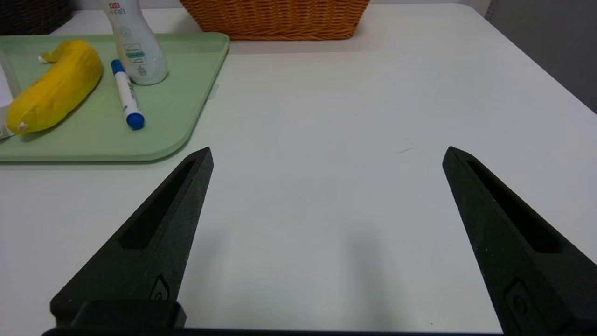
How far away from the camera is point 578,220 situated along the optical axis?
0.703 ft

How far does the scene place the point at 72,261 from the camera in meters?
0.201

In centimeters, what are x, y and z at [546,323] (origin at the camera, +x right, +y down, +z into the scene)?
(5.2, 3.3, 6.4)

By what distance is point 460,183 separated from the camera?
10.6cm

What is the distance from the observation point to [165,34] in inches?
17.38

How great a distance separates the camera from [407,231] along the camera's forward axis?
0.695 feet

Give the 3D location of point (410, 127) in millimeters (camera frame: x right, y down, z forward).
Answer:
(107, -41, 294)

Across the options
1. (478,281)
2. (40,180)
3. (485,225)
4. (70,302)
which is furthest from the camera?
(40,180)

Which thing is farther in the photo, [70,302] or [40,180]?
[40,180]

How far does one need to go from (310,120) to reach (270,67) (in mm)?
127

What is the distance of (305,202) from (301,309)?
8.0cm

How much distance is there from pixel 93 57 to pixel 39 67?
107 mm

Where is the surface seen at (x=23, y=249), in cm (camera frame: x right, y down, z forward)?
(-19.3, 5.5, 20.9)

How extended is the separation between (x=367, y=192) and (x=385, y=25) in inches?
14.10

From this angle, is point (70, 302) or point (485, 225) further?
point (485, 225)

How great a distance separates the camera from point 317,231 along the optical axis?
0.701 feet

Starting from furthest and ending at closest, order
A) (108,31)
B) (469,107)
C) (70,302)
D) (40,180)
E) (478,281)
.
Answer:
(108,31), (469,107), (40,180), (478,281), (70,302)

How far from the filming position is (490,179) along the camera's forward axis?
0.096 m

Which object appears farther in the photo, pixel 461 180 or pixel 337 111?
pixel 337 111

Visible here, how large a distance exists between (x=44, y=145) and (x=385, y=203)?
1.040ft

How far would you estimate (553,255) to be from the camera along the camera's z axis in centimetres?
7.0

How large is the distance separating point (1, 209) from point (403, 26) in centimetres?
53.1

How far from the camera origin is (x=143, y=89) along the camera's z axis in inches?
13.83
